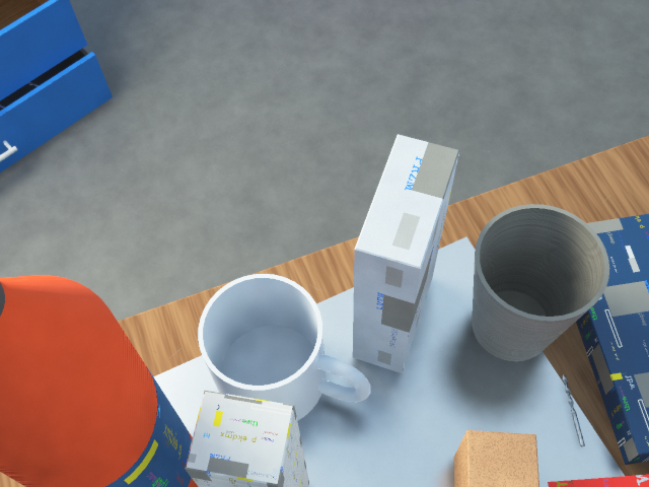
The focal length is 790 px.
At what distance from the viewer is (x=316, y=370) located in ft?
1.732

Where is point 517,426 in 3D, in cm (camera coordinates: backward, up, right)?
(-56.8, -13.0, 13.7)

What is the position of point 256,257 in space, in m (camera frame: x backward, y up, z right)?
(-1.584, -0.027, -0.137)

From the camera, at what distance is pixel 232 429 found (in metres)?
0.388

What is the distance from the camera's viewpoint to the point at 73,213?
5.394 ft

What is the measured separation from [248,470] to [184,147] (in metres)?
1.403

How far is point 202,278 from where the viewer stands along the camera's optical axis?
156.4cm

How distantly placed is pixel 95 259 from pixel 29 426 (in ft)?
4.313

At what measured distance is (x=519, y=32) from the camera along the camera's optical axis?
1.847m

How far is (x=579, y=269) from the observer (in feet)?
1.787

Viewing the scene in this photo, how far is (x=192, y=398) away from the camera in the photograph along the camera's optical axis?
583 mm

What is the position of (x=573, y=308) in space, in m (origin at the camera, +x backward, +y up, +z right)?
(-0.549, -0.045, 0.170)

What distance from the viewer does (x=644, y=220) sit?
61.2 cm

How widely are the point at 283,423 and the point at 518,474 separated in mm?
174

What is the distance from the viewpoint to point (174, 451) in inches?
18.31
